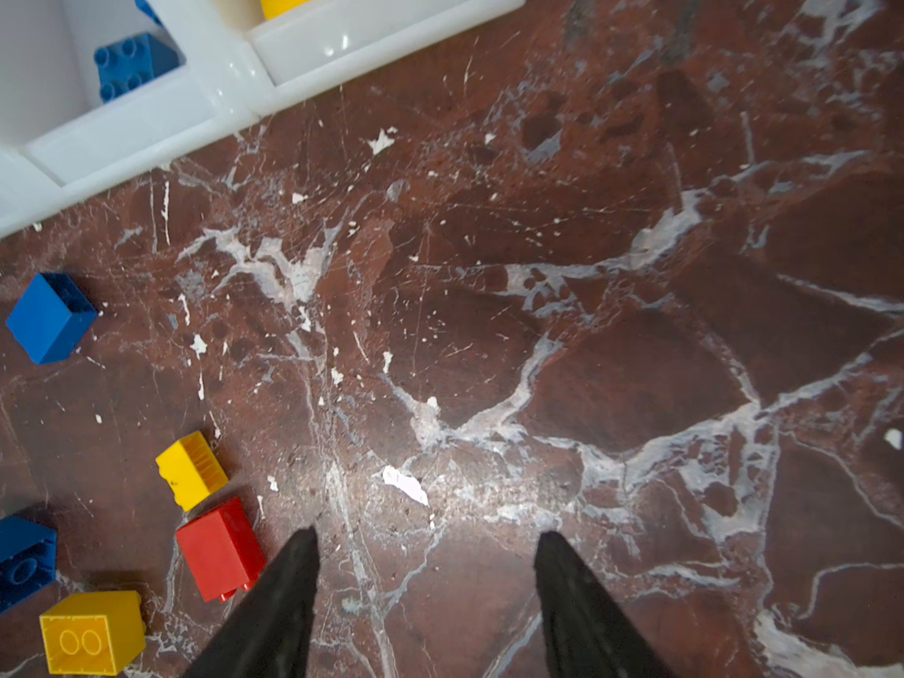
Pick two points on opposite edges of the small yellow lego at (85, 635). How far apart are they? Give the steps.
True span ≈ 5.5 cm
Edges: (43, 638), (144, 631)
Span in pixels = √((144 - 43)² + (638 - 631)²) = 101 px
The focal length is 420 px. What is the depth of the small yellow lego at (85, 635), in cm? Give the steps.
Distance from the camera = focal length × true span / span in pixels = 420 × 5.5 / 101 = 22.9 cm
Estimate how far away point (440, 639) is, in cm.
20.9
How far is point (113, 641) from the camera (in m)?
0.226
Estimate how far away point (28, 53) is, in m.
0.208
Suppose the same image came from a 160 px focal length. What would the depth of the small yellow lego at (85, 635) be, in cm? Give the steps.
Distance from the camera = focal length × true span / span in pixels = 160 × 5.5 / 101 = 8.7 cm
